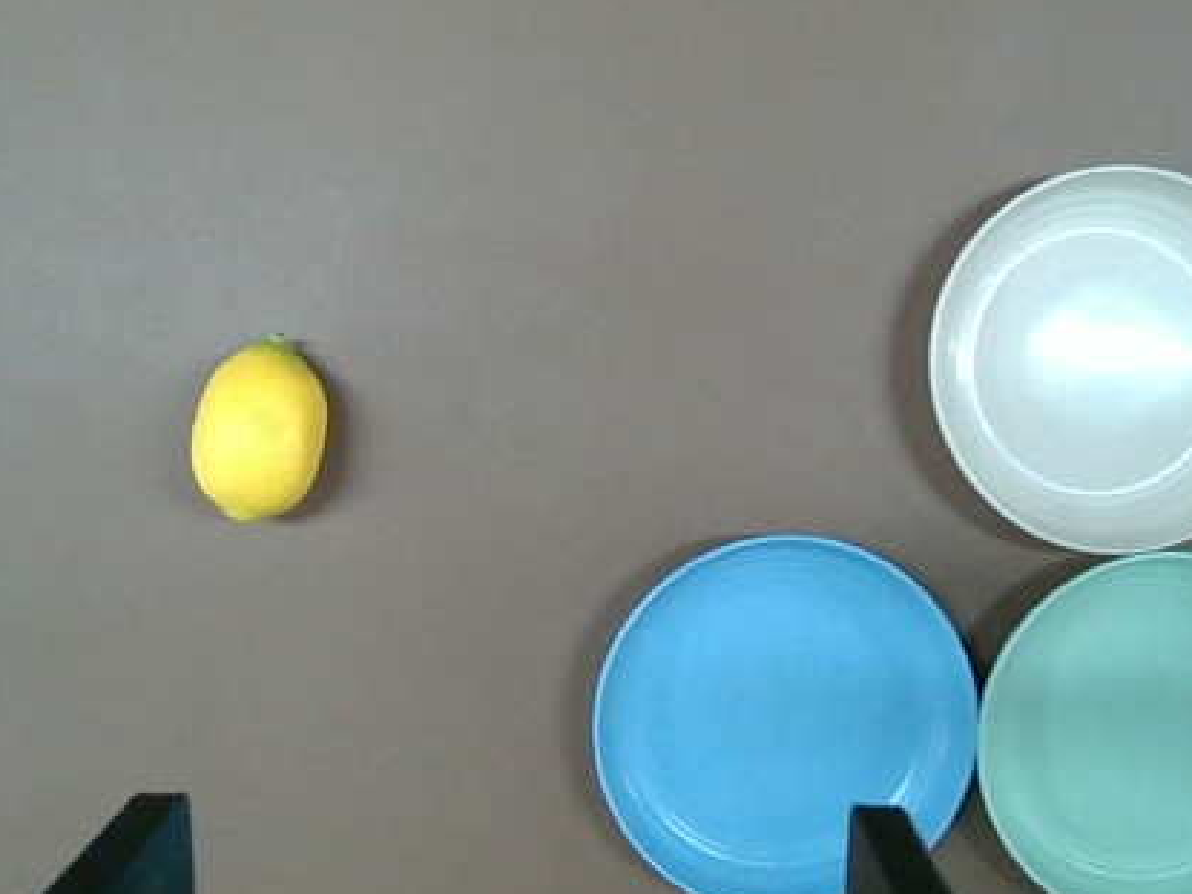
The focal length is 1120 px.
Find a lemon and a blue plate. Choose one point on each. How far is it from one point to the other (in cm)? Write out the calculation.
Lemon: pixel (259, 424), depth ≈ 51.9 cm
Blue plate: pixel (785, 685), depth ≈ 58.8 cm
Difference across the image ≈ 29.1 cm
Depth difference = 58.8 − 51.9 = 6.9 cm
Straight-line distance = √(difference across the image² + depth difference²) = √(29.1² + 6.9²) = 29.9 cm
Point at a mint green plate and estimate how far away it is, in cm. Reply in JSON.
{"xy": [1167, 720], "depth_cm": 58.7}
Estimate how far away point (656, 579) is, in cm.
59.1
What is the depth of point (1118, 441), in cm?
58.1
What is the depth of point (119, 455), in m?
0.58
